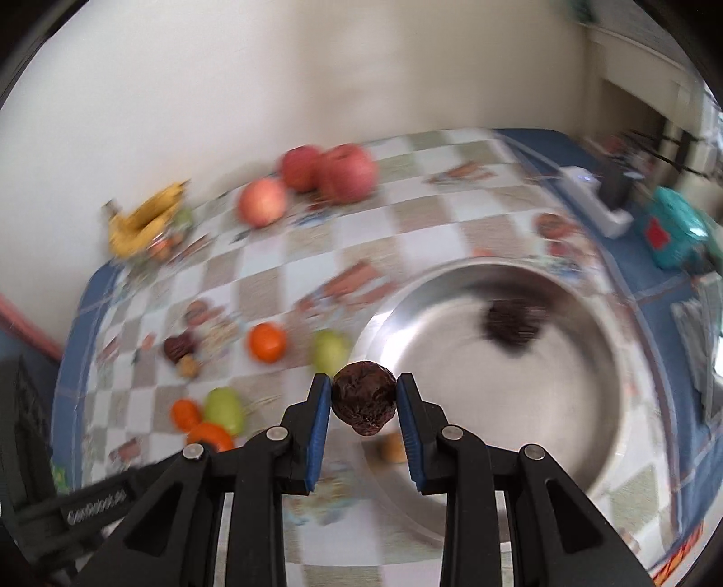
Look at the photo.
How far from pixel (199, 309) is pixel (336, 542), in cm? Just the number.
=> 30.3
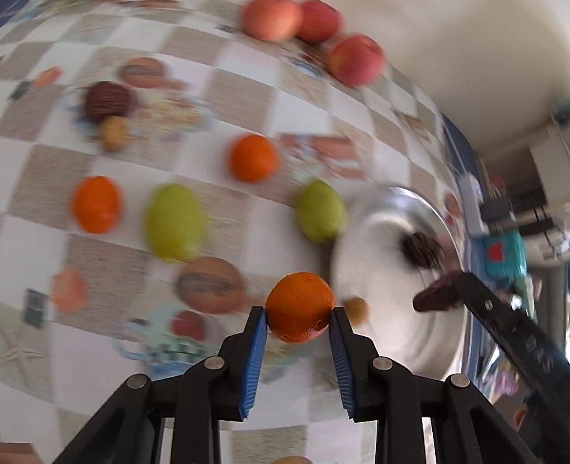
How far from pixel (404, 124) is pixel (449, 256), in cm? Just the number.
=> 21.9
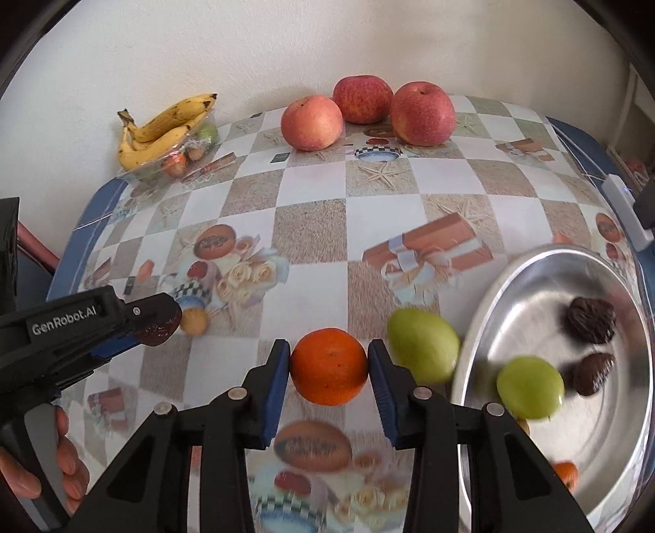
How far from pixel (263, 355) is pixel (531, 335), in cm? Just the number.
=> 20.1
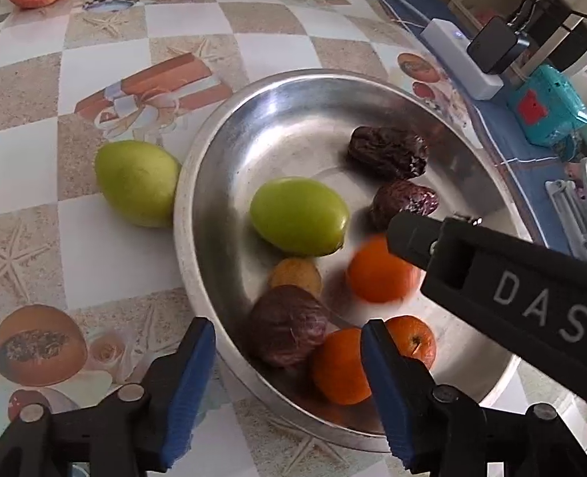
How far from pixel (300, 224) is pixel (215, 164), in cm? Just the number.
=> 5.2
